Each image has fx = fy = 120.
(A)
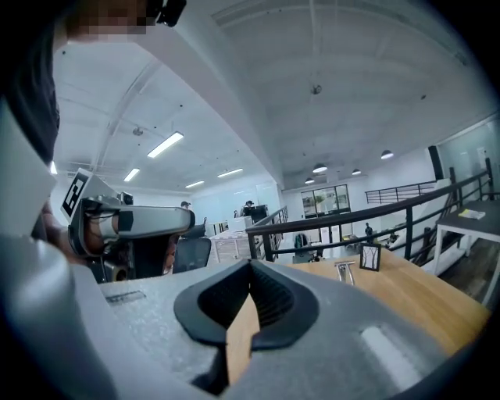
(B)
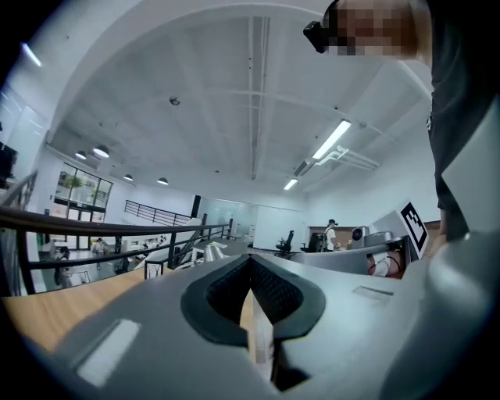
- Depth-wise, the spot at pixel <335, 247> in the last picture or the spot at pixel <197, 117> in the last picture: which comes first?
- The spot at pixel <197, 117> in the last picture.
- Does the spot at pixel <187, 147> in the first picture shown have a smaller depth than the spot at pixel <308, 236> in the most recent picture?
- Yes.
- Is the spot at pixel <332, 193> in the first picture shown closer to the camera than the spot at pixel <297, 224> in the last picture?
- No.
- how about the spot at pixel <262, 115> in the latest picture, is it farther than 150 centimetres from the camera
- Yes.
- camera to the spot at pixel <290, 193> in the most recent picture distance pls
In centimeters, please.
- Approx. 558 centimetres.
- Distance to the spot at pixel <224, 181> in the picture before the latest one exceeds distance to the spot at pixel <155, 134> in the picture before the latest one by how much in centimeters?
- Approx. 356 centimetres.
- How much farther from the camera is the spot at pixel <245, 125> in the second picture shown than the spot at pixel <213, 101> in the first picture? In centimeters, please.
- 190 centimetres.
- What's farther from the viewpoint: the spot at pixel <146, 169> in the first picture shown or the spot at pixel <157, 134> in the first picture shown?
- The spot at pixel <146, 169> in the first picture shown.
